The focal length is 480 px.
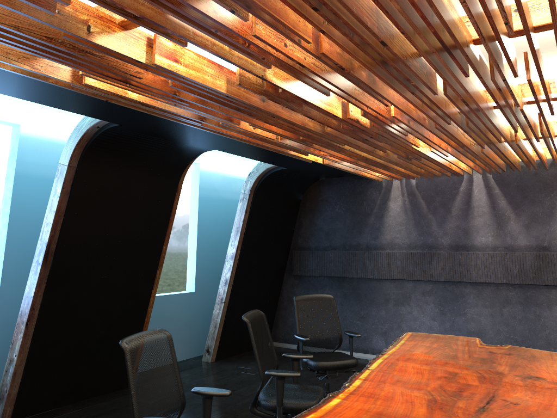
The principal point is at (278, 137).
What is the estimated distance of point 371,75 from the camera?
11.2 ft

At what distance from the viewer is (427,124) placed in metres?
4.53

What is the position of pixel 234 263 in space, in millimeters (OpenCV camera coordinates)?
(-714, 2048, 7773)

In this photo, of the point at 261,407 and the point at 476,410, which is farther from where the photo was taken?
the point at 261,407

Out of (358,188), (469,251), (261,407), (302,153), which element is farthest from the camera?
(358,188)

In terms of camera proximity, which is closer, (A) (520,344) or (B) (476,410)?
(B) (476,410)

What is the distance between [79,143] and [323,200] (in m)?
4.95

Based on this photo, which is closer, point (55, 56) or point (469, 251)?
point (55, 56)

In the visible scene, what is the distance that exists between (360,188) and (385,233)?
2.95 feet

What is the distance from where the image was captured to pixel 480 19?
2.53m

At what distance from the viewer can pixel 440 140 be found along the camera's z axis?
5438 mm

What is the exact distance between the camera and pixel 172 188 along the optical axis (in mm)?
6386

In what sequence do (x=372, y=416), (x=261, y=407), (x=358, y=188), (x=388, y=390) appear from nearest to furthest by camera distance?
1. (x=372, y=416)
2. (x=388, y=390)
3. (x=261, y=407)
4. (x=358, y=188)

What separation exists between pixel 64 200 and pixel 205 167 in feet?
12.4

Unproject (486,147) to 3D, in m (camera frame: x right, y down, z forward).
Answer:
(2.59, 0.13, 5.94)

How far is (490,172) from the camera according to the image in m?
7.32

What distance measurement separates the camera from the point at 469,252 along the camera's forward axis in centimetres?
737

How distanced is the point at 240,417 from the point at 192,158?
10.2 feet

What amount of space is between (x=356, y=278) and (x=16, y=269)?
5.25 meters

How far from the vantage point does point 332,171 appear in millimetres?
8000

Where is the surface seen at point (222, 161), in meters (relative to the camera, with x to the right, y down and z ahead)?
(-1.08, 0.46, 9.24)

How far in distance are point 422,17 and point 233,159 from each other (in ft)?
24.3

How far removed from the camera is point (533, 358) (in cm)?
437
